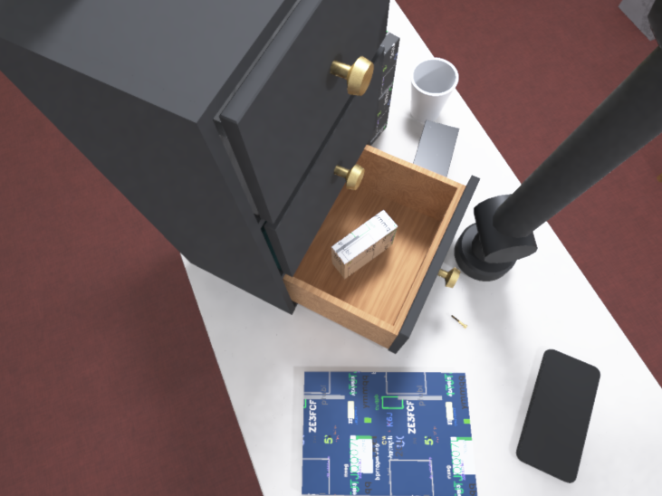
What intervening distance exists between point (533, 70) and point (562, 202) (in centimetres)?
161.3

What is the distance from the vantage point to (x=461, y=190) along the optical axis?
58.9cm

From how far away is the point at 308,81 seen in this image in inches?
12.11

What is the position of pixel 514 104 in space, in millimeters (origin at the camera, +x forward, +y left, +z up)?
(1766, -711, 555)

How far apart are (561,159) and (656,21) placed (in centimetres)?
13.7

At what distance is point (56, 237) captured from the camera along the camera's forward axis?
1618mm

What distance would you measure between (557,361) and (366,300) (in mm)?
269

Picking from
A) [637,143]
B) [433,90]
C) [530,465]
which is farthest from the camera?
[433,90]

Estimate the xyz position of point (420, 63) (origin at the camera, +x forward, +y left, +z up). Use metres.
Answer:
(0.714, -0.141, 0.290)

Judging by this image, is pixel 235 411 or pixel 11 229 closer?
pixel 235 411

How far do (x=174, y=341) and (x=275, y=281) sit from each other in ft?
3.642

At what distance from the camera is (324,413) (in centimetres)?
60.5

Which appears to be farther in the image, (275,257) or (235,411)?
(235,411)

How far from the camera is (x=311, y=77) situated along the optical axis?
1.019ft

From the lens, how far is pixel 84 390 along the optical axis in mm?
1431

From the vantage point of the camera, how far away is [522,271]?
0.677 meters

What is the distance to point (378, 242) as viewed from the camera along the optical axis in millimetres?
616
